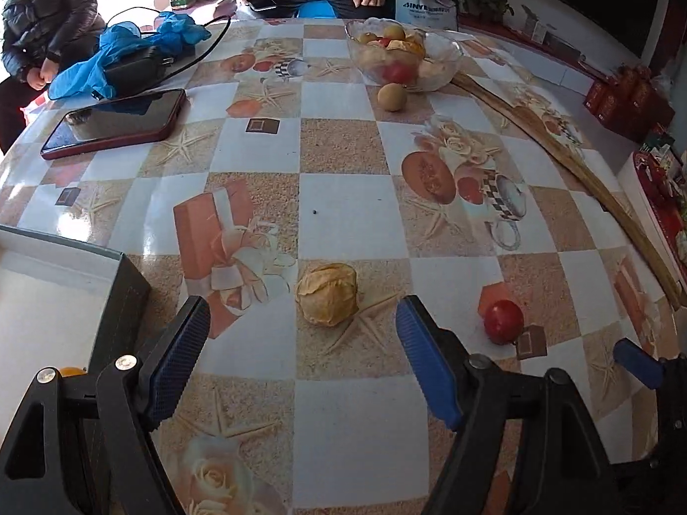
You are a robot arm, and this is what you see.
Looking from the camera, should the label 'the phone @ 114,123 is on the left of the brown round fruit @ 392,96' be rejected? no
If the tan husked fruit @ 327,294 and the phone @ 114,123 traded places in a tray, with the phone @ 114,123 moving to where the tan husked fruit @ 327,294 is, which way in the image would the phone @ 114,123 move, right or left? right
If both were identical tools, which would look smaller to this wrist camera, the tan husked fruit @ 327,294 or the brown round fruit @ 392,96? the brown round fruit
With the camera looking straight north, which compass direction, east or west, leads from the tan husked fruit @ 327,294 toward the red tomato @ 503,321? east
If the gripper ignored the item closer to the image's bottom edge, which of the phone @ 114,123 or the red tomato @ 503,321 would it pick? the phone
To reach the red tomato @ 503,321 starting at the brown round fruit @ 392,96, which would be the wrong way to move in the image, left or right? left
